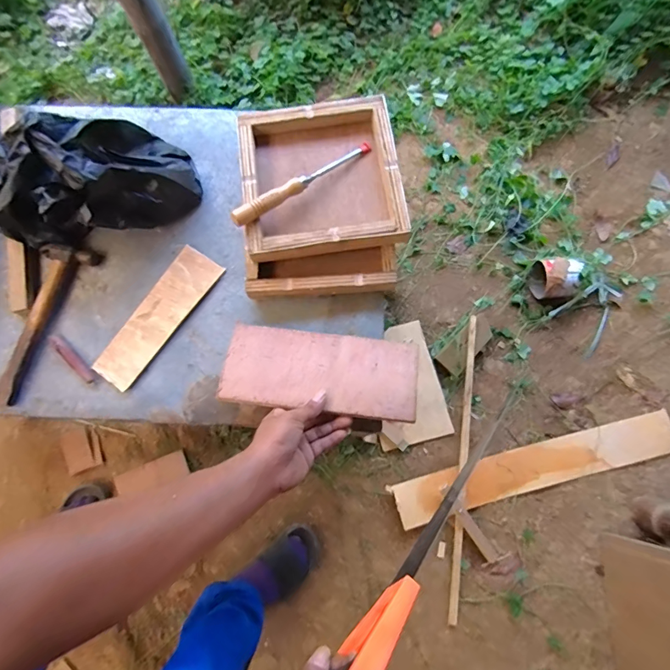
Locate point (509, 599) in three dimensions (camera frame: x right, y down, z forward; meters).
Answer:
(0.432, 0.653, 1.039)

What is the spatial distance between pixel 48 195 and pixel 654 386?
139.8 cm

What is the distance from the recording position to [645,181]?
1.29m

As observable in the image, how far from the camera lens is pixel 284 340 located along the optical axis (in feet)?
1.94

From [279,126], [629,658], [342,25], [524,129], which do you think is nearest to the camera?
[279,126]

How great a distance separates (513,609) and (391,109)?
1432 mm

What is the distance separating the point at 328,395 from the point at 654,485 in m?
1.03

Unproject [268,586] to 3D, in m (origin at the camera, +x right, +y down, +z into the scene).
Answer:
(-0.166, 0.625, 1.048)

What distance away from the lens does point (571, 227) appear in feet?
4.10

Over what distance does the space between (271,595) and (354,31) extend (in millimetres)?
1734

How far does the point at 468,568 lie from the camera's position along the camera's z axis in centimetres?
107.0

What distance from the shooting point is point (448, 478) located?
110.2 centimetres

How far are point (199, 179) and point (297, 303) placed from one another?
26.0 cm

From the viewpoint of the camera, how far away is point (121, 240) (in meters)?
0.66

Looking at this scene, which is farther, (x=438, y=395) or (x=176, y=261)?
(x=438, y=395)

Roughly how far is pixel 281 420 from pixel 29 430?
3.337 feet

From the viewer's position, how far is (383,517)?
108.8 centimetres

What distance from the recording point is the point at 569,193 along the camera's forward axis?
1273mm

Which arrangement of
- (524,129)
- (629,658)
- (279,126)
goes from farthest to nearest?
(524,129) > (629,658) > (279,126)

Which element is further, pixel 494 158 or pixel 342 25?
pixel 342 25

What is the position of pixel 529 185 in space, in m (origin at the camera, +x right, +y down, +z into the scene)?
(0.587, -0.453, 1.274)

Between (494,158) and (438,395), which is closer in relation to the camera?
(438,395)

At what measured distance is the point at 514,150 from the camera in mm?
1291
